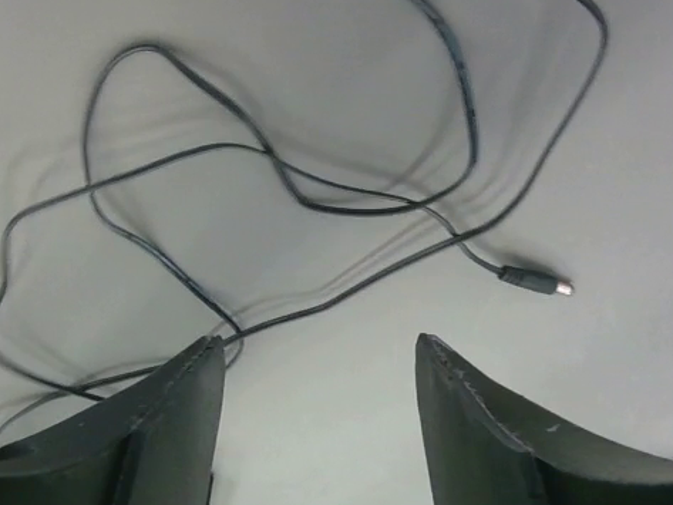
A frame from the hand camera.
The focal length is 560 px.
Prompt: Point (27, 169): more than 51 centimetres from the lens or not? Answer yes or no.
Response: No.

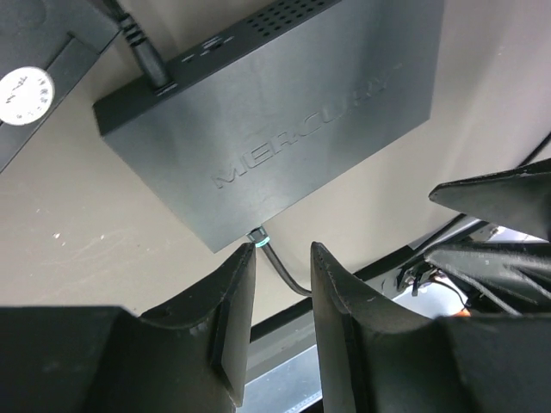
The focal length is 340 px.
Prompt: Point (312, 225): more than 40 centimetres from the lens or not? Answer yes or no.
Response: No.

